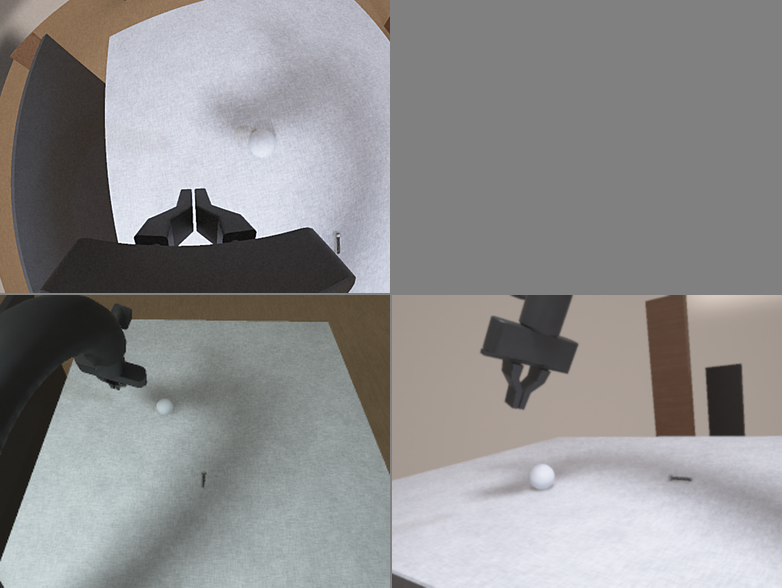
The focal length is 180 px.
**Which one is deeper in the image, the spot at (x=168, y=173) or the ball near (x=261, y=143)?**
spot at (x=168, y=173)

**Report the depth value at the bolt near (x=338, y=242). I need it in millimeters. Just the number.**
198

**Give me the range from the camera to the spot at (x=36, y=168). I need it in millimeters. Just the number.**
274

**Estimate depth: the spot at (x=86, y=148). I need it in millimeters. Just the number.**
452

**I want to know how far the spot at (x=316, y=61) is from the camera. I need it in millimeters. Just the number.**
270

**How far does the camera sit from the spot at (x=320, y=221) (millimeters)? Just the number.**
220

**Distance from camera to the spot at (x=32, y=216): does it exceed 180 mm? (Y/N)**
Y

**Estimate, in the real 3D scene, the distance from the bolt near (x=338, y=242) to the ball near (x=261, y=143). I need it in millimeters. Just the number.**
210

